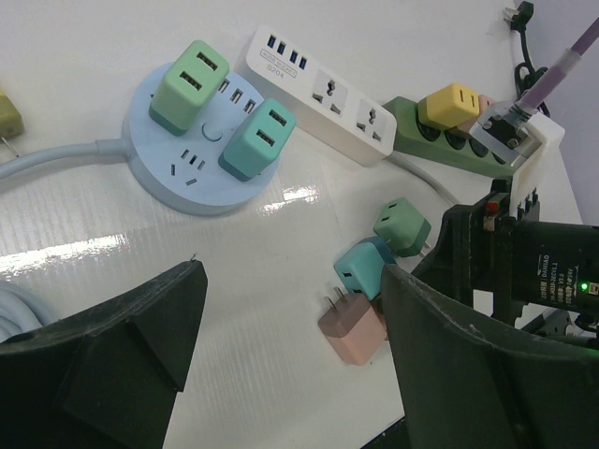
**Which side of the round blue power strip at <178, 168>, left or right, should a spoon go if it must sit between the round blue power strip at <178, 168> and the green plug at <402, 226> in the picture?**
Right.

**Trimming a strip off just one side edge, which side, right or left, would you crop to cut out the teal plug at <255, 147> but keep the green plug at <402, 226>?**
Left.

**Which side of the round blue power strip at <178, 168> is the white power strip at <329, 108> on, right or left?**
Right.

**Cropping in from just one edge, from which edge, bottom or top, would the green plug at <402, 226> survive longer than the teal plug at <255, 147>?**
Top.

